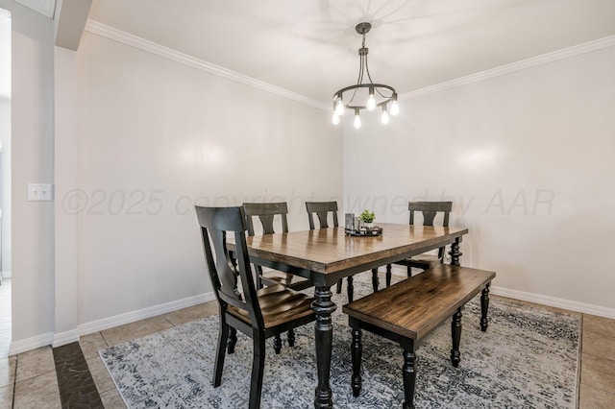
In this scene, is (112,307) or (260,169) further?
(260,169)

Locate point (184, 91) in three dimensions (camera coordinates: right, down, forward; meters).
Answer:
(-1.24, -1.13, 2.84)

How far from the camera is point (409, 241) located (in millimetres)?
1906

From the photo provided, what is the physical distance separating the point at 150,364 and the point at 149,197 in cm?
142

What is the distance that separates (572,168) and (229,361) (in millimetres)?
3544

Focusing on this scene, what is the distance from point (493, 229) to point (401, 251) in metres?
2.19

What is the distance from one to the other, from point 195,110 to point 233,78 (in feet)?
2.10

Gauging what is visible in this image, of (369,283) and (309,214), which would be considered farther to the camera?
(369,283)

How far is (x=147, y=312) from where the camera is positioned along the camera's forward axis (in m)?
2.59

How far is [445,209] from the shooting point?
2.97 m

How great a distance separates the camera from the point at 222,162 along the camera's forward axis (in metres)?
3.14

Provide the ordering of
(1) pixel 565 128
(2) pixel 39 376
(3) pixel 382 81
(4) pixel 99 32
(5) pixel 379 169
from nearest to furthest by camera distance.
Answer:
(2) pixel 39 376, (4) pixel 99 32, (1) pixel 565 128, (3) pixel 382 81, (5) pixel 379 169

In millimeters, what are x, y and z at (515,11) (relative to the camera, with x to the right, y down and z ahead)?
(1600, -1489, 2176)

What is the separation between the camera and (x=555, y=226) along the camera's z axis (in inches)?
113

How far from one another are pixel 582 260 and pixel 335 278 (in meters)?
2.90

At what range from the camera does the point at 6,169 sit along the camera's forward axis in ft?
12.3

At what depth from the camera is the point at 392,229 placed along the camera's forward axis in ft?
8.51

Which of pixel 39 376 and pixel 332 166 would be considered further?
pixel 332 166

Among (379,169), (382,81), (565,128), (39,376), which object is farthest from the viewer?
(379,169)

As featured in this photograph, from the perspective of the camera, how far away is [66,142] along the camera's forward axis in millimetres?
2145

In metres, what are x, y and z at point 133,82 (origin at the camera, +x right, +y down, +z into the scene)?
(-1.55, -1.09, 2.52)

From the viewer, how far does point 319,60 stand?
296cm

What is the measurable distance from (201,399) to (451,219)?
129 inches
